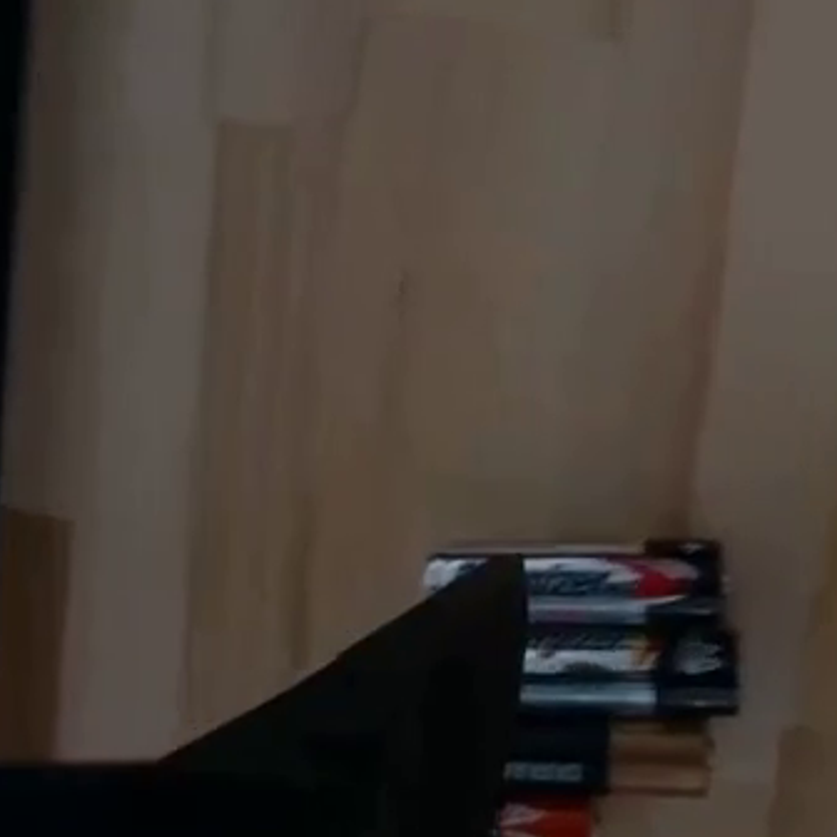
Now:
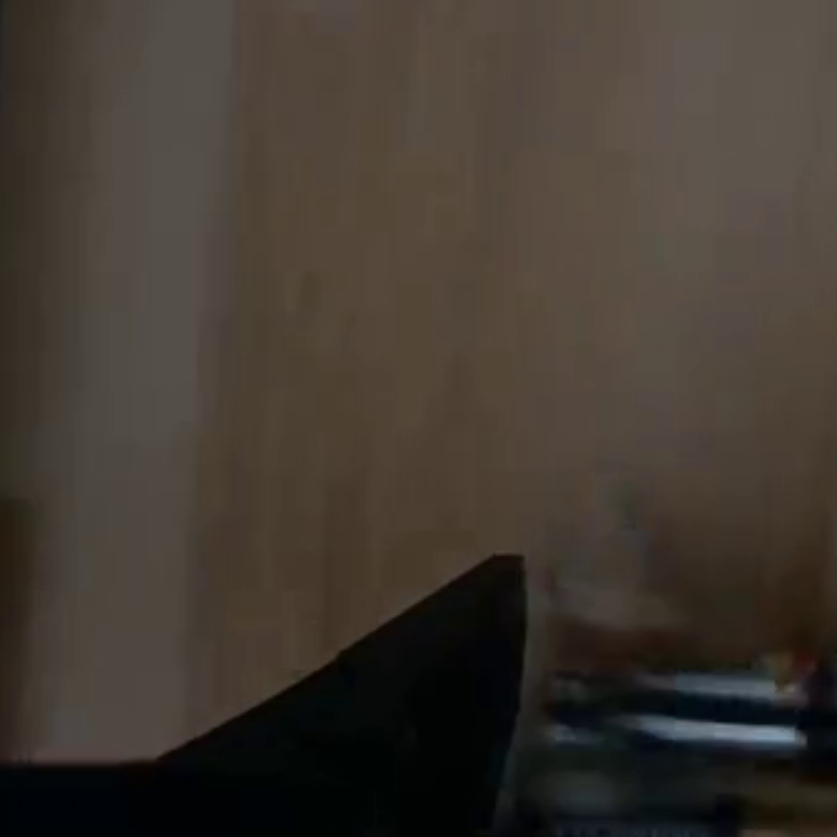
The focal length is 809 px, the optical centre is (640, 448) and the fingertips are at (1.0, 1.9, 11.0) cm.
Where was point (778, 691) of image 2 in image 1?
[634, 656]
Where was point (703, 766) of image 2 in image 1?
[577, 717]
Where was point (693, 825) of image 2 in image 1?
[571, 765]
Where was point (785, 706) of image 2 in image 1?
[640, 668]
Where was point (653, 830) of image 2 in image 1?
[539, 769]
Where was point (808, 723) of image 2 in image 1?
[657, 686]
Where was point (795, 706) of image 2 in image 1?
[648, 674]
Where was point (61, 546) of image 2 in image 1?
[90, 560]
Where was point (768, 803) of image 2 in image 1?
[631, 748]
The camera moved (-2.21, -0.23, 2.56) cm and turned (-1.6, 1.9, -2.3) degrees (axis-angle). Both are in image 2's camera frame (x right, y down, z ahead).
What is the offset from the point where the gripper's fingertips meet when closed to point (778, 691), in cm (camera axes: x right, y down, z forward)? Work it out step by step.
Match in image 1: (634, 656)
Lens distortion: small
With the camera's turn undone = (634, 656) rotated by (1.6, -1.9, 2.3) degrees = (599, 631)
Disparity in x = 599 − 778 = -179 px
Pixels from centre = 599 − 640 = -41 px
Depth = (focal length × move right − pixels from centre × move ahead) / disparity = (809 × (-2.21) − (-41) × 2.56) / (-179) = (-1787.89 − (-104.96)) / (-179) = -1682.93 / (-179) = 9.4 cm
Right of the camera = (x − centre x) × depth / focal length = (778 − 640) × 9.4 / 809 = 1.6 cm
Down from the camera = (y − centre y) × depth / focal length = (691 − 448) × 9.4 / 809 = 2.8 cm
From the fingertips = (right, down, depth) − fingertips = (1.6, 2.8, 9.4) − (1.0, 1.9, 11.0) = (0.6, 0.9, -1.6) cm
Between the fingers? yes
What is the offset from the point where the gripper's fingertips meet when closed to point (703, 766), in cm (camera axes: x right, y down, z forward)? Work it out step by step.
Match in image 1: (577, 717)
Lens distortion: small
With the camera's turn undone = (577, 717) rotated by (1.6, -1.9, 2.3) degrees = (540, 690)
Disparity in x = 540 − 703 = -163 px
Pixels from centre = 540 − 640 = -100 px
Depth = (focal length × move right − pixels from centre × move ahead) / disparity = (809 × (-2.21) − (-100) × 2.56) / (-163) = (-1787.89 − (-256)) / (-163) = -1531.89 / (-163) = 9.4 cm
Right of the camera = (x − centre x) × depth / focal length = (703 − 640) × 9.4 / 809 = 0.7 cm
Down from the camera = (y − centre y) × depth / focal length = (766 − 448) × 9.4 / 809 = 3.7 cm
From the fingertips = (right, down, depth) − fingertips = (0.7, 3.7, 9.4) − (1.0, 1.9, 11.0) = (-0.3, 1.8, -1.6) cm
Between the fingers? maybe
